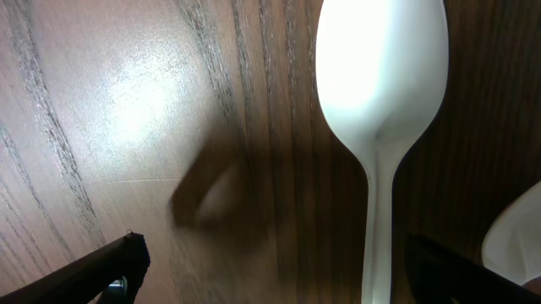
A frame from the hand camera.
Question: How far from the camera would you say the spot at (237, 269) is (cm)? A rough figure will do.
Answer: 12 cm

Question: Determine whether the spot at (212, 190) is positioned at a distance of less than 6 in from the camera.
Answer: yes

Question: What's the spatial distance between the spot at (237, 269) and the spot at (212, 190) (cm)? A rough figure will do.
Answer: 4 cm

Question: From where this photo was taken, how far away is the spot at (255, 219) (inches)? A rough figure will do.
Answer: 4 in

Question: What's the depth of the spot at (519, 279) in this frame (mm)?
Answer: 107 mm

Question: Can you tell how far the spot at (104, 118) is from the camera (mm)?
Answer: 92 mm

